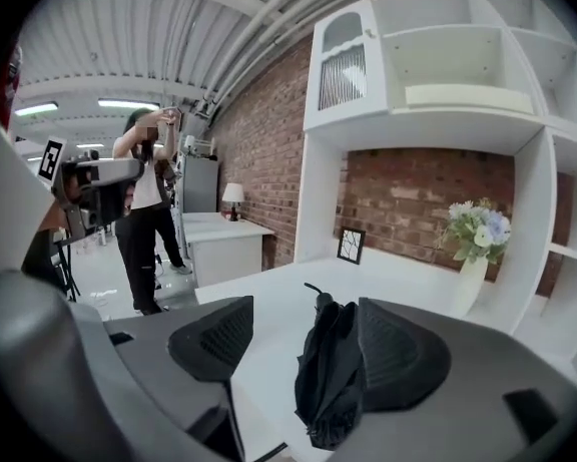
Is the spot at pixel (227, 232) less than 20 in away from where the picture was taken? no
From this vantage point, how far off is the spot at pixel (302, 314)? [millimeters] 339 mm or so.
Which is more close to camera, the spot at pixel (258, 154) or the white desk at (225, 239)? Pretty sure it's the white desk at (225, 239).
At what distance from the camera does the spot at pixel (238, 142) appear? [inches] Around 67.0 in.
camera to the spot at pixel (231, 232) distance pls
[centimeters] Maybe 108.9 cm.
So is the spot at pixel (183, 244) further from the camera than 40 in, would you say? yes
